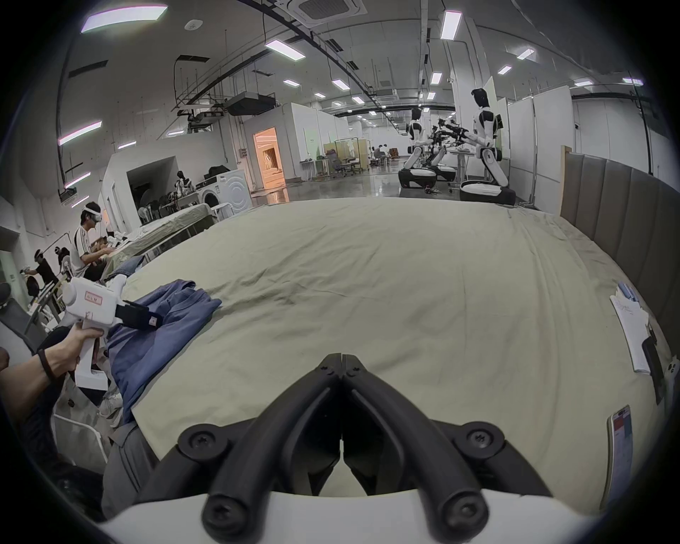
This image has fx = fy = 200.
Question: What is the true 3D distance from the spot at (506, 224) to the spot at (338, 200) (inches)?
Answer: 31.5 in.

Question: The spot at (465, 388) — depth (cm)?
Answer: 17.2 cm.

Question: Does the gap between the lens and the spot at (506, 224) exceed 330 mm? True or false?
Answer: True.

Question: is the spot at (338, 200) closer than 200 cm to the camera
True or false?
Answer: True.

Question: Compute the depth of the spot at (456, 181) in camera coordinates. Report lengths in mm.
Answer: 3960 mm.

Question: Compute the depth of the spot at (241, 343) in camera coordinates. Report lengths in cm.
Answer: 27.2 cm.

